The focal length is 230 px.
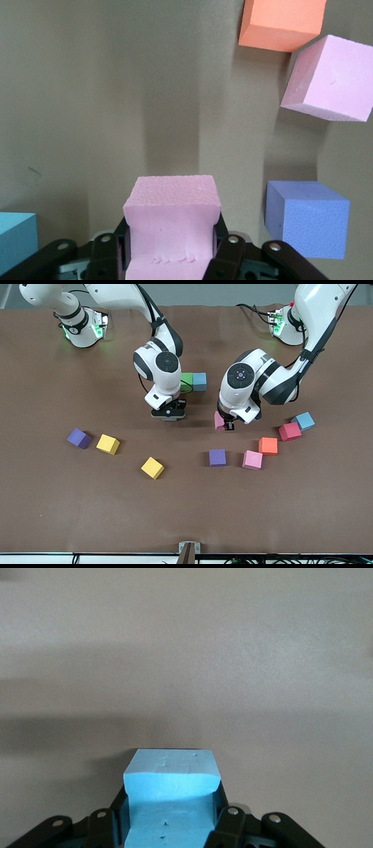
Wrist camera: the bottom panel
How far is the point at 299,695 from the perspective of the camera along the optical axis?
0.684 ft

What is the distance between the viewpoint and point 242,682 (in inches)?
8.02

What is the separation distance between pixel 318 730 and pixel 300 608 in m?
0.11

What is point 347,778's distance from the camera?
218mm

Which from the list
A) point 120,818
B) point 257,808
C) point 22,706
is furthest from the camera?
point 257,808

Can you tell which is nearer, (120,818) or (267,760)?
(120,818)

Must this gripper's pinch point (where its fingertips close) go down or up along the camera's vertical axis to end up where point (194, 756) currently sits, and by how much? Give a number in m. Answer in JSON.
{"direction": "up", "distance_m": 0.025}

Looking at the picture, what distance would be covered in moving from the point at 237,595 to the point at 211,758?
143mm

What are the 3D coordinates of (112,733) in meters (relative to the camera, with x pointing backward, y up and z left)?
(-0.196, -0.022, 0.065)

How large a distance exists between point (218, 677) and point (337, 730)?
0.13 meters

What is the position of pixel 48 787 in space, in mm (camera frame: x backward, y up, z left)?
(-197, -69, 123)

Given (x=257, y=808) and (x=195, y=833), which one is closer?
(x=195, y=833)

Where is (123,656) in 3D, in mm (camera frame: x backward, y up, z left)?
(-194, 45, 56)

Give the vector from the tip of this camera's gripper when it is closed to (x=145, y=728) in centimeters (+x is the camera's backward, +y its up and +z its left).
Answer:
(-3.5, 4.3, 2.6)

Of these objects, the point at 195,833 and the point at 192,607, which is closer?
the point at 195,833

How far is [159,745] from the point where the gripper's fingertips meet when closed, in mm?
48

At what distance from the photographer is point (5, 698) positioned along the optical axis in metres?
0.19

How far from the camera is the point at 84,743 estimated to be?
0.20m

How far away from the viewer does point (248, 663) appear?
0.20m

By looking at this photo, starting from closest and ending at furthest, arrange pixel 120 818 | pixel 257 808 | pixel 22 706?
1. pixel 120 818
2. pixel 22 706
3. pixel 257 808

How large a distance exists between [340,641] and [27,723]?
0.955 feet

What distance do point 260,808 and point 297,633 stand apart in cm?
16.6

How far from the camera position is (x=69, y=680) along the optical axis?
19.2cm

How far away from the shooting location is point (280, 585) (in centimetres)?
20.1

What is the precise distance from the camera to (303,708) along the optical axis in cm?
21.0

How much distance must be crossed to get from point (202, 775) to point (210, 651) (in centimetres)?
11.3

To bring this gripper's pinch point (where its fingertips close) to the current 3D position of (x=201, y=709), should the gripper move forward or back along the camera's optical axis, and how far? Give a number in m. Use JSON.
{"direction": "forward", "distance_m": 0.038}
